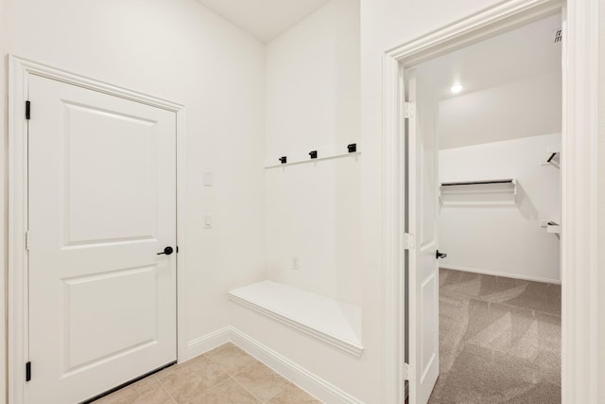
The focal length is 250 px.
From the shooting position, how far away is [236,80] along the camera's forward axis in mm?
2588

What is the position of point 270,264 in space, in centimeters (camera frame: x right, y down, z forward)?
(-35, 70, 283)

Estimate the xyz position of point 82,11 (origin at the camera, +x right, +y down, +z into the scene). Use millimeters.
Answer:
(-1463, -1265, 1680)

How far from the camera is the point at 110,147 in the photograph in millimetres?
1794

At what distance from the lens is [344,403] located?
1.60 metres

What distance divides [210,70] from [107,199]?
1447 mm

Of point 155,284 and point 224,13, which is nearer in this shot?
point 155,284

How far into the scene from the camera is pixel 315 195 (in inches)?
95.8

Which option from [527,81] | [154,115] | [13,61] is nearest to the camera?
[13,61]

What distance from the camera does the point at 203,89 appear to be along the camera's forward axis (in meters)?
2.33

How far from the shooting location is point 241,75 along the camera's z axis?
263 cm

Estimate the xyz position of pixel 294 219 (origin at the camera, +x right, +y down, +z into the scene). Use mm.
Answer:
(-83, 176, 2607)

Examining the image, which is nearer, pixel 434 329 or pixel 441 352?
pixel 434 329

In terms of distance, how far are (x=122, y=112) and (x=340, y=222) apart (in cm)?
191

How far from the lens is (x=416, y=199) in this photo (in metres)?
1.49

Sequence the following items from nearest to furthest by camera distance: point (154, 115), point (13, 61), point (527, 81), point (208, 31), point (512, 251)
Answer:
point (13, 61) < point (154, 115) < point (208, 31) < point (527, 81) < point (512, 251)

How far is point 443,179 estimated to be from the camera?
4965 millimetres

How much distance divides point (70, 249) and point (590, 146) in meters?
2.70

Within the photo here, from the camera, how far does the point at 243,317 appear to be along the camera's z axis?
7.71 ft

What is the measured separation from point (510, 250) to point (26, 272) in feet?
19.2

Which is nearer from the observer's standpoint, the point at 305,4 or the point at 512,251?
the point at 305,4

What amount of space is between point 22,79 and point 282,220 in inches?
82.5

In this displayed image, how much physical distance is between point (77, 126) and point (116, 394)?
6.10ft
